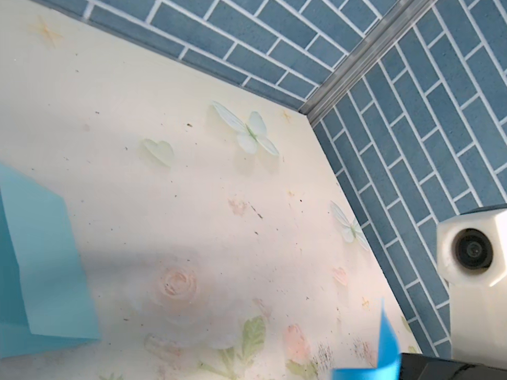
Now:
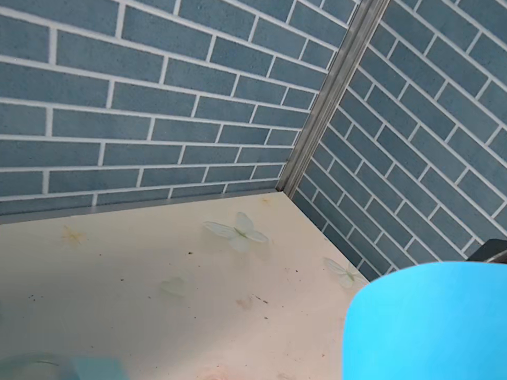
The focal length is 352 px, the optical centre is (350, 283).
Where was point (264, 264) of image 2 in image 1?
[268, 177]
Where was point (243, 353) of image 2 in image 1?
[221, 258]
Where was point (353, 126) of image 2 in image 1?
[406, 72]
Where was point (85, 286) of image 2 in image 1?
[47, 96]
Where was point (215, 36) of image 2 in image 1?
out of view
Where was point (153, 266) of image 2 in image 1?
[141, 117]
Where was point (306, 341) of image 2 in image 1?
[293, 275]
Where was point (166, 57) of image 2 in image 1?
out of view
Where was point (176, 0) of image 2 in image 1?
out of view
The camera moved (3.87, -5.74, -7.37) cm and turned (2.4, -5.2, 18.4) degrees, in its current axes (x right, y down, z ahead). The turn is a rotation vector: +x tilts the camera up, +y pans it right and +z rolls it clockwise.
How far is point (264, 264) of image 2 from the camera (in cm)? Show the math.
Match in image 1: (268, 177)
Lens distortion: small, but non-square pixels can throw off triangulation
Depth ≈ 62.1 cm
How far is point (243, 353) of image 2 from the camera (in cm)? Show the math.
Match in image 1: (221, 258)
Lens distortion: small, but non-square pixels can throw off triangulation
Depth ≈ 47.9 cm
